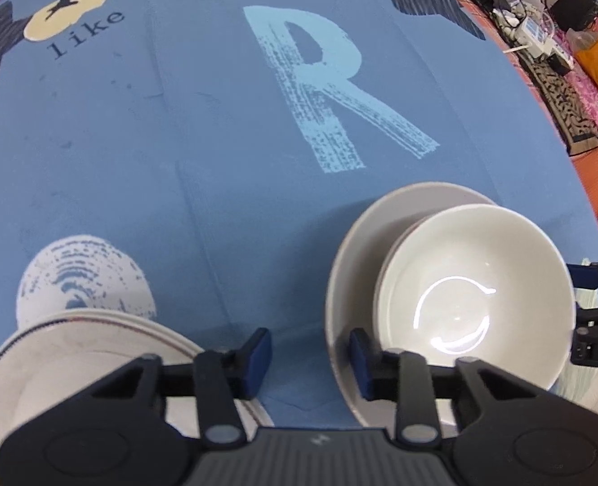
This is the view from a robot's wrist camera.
Camera distance of the point at (543, 182)? Answer in centimeters. Roughly is fine. Just the number.

29

Camera distance of the grey plate at (367, 235)? Answer in centimeters. Roughly is fine. Just the number.

15

Camera distance of the point at (189, 78)? Answer in centimeters. Roughly is fine. Just the number.

23

